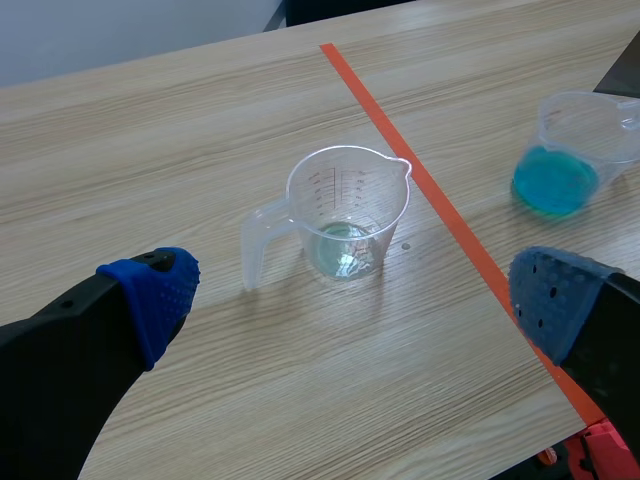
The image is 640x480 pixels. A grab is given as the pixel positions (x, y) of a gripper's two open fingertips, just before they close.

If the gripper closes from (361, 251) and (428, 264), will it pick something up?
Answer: No

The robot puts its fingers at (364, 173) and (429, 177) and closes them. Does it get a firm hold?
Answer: No

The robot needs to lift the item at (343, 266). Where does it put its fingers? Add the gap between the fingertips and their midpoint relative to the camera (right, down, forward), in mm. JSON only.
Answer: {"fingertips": [[346, 229], [405, 263]], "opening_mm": 55, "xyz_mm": [41, -2, 311]}

